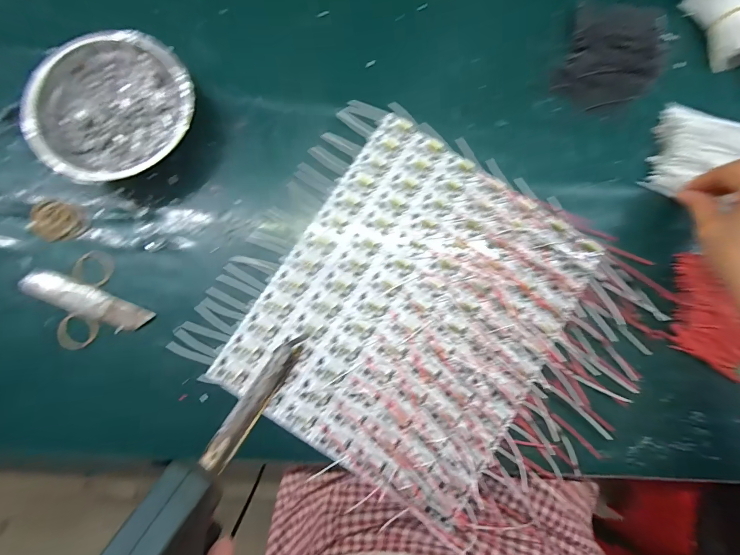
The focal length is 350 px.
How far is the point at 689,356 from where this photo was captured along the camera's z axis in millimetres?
324

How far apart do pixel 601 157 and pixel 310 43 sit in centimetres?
31.4

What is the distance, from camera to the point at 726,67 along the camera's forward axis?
0.357 meters

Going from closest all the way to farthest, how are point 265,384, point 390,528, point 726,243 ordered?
point 265,384 < point 726,243 < point 390,528

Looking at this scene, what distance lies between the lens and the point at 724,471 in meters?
0.311

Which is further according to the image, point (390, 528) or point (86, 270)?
point (390, 528)

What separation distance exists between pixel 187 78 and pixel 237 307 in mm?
196

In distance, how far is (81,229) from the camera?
310 mm

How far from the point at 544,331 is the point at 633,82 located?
0.271m

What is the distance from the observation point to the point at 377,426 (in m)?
0.298

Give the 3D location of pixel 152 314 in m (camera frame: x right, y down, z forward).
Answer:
(-0.190, 0.033, 0.306)

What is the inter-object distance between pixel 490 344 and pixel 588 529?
27.1 centimetres

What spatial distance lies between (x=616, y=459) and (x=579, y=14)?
16.76 inches

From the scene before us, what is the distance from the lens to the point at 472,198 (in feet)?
1.085

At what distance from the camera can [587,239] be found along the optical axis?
12.97 inches

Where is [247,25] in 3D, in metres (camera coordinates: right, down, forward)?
(-0.120, -0.247, 0.342)

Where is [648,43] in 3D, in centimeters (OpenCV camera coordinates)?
(27.5, -23.1, 34.6)

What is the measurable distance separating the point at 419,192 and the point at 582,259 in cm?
16.4

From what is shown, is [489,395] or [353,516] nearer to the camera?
[489,395]

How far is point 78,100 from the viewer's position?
1.001 feet

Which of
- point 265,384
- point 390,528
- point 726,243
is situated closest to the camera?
point 265,384

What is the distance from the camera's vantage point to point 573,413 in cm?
30.7

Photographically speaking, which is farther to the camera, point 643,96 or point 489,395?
point 643,96
